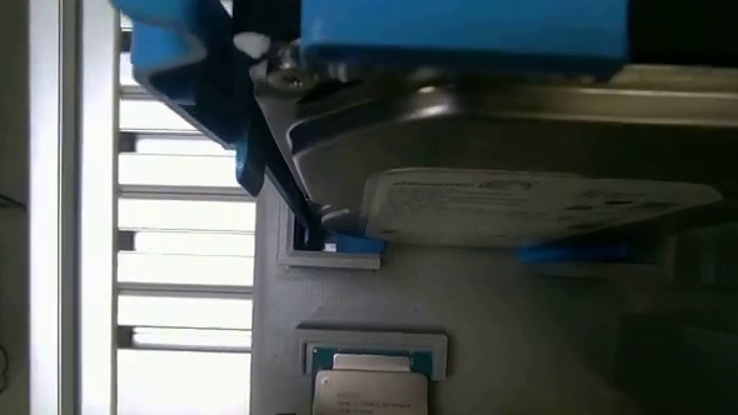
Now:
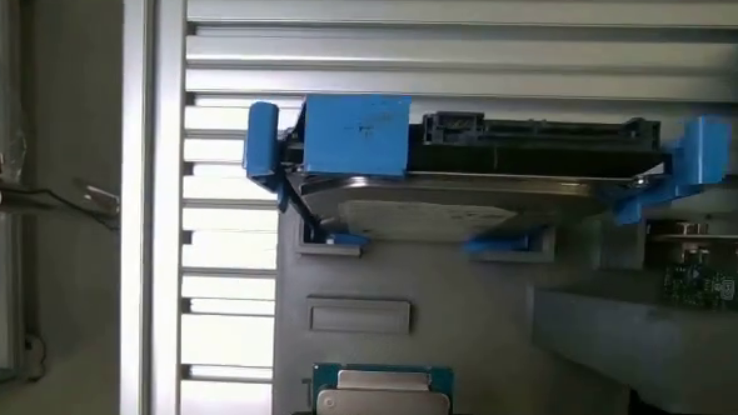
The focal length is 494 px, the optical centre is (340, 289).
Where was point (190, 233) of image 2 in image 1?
[131, 234]
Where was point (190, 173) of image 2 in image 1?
[130, 149]
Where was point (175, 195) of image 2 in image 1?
[109, 180]
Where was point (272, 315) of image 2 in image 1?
[247, 350]
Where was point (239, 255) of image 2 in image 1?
[200, 266]
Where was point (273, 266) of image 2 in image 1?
[249, 282]
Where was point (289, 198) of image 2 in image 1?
[265, 161]
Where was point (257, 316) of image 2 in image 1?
[225, 352]
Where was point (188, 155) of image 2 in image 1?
[125, 123]
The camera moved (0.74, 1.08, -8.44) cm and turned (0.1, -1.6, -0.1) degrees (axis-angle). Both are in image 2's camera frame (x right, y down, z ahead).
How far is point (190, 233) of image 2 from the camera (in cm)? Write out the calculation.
In image 1: (131, 234)
Lens distortion: small
With the camera's turn undone = (131, 234) rotated by (-0.1, 1.6, 0.1) degrees = (147, 235)
Disparity in x = 147 - 190 = -43 px
Pixels from centre = 147 - 340 = -193 px
Depth = (focal length * move right - pixels from centre * move ahead) / disparity = (494 * 0.74 - (-193) * (-8.44)) / (-43) = (365.56 - 1628.92) / (-43) = -1263.36 / (-43) = 29.4 cm
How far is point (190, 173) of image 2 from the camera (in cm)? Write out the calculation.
In image 1: (130, 149)
Lens distortion: small
With the camera's turn undone = (130, 149) rotated by (-0.1, 1.6, 0.1) degrees = (146, 151)
Disparity in x = 146 - 190 = -44 px
Pixels from centre = 146 - 340 = -194 px
Depth = (focal length * move right - pixels from centre * move ahead) / disparity = (494 * 0.74 - (-194) * (-8.44)) / (-44) = (365.56 - 1637.36) / (-44) = -1271.8 / (-44) = 28.9 cm
